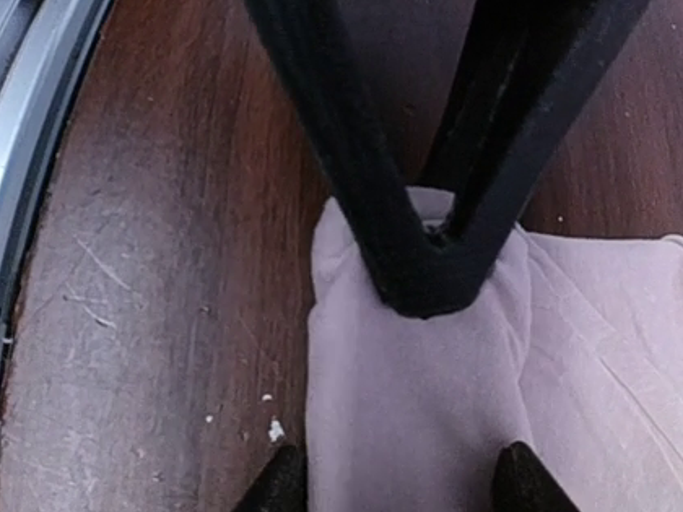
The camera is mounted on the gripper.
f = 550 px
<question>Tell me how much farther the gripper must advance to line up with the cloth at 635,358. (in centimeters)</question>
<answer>3.4cm</answer>
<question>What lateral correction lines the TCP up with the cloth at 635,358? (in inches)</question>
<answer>2.3in right</answer>
